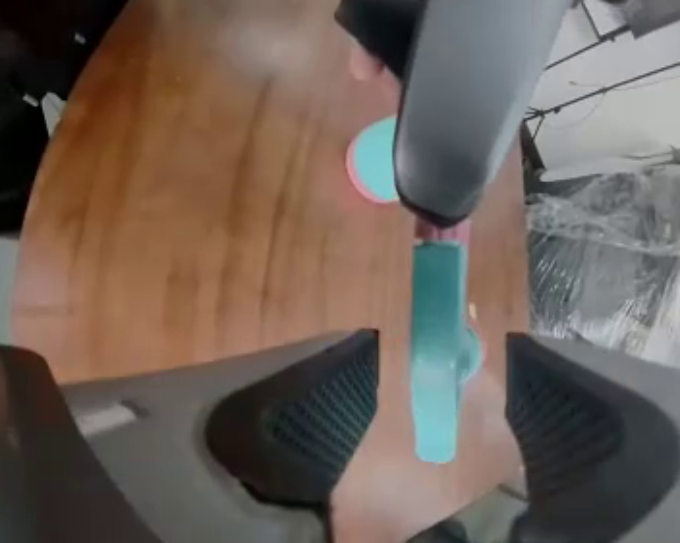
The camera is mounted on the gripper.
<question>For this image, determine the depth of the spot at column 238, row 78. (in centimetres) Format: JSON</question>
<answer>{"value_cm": 23.5}</answer>
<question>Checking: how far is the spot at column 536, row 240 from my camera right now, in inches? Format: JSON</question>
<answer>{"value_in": 23.5}</answer>
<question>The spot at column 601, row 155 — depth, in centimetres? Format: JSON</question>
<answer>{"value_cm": 110.4}</answer>
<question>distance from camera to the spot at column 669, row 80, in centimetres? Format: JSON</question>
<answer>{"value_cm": 57.1}</answer>
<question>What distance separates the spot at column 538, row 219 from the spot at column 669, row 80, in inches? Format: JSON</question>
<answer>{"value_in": 48.0}</answer>
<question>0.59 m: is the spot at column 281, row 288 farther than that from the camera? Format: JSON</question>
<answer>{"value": false}</answer>
